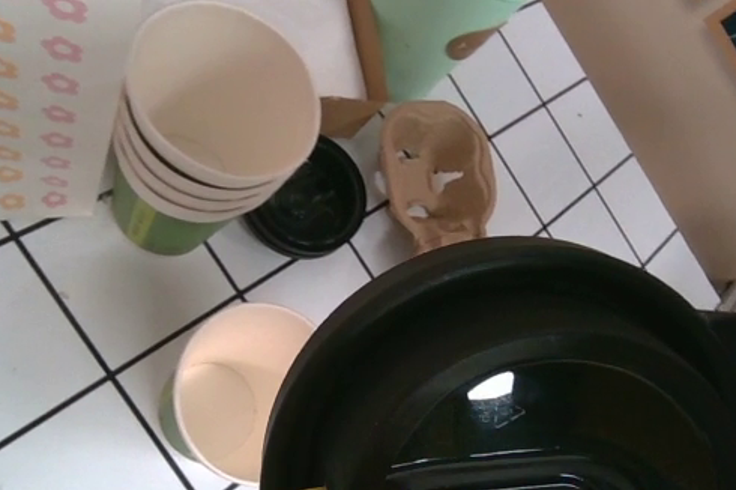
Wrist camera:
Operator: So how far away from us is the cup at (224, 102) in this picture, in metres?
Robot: 0.322 m
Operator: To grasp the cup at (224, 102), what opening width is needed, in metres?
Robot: 0.087 m
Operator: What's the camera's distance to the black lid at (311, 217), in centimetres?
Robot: 42.9 cm
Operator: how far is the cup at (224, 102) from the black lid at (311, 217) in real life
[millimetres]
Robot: 123 mm
